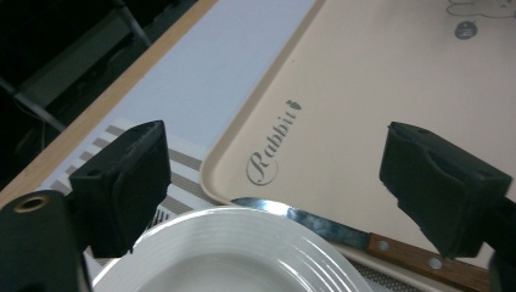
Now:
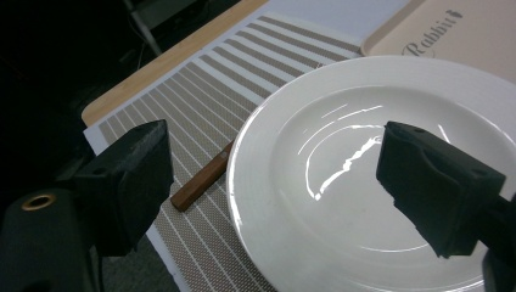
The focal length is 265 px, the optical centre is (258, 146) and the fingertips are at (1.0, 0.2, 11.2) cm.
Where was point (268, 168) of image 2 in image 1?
out of view
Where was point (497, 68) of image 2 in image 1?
[336, 183]
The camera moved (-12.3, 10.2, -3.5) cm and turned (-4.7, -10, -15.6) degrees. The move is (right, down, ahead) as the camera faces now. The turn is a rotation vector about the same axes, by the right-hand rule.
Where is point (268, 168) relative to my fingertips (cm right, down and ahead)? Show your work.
Same point in image 1: out of view, so can't triangulate
Estimated depth ≈ 20.0 cm
Right of the camera = (x - centre x) × depth / focal length = (268 - 258) × 20.0 / 265 = 0.8 cm
Down from the camera = (y - centre y) × depth / focal length = (168 - 146) × 20.0 / 265 = 1.7 cm
From the fingertips = (right, down, depth) - fingertips = (0.8, 1.7, 20.0) - (1.0, 0.2, 11.2) = (-0.2, 1.5, 8.8) cm
Between the fingers? no
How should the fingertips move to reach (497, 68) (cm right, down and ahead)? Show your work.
Same point in image 1: (336, 183)
Lens distortion: small
Without the rotation = (336, 183) rotated by (4.7, 10, 15.6) degrees = (377, 190)
Disparity in y = 190 - 68 = 122 px
Pixels from centre = 190 - 146 = 44 px
Depth = (focal length × move down - pixels from centre × move ahead) / disparity = (265 × 10.2 - 44 × (-3.5)) / 122 = (2703 - (-154)) / 122 = 2857 / 122 = 23.4 cm
Right of the camera ≈ 21.3 cm
Down from the camera ≈ -6.9 cm
From the fingertips = (right, down, depth) - fingertips = (21.3, -6.9, 23.4) - (1.0, 0.2, 11.2) = (20.3, -7.1, 12.2) cm
Between the fingers? no
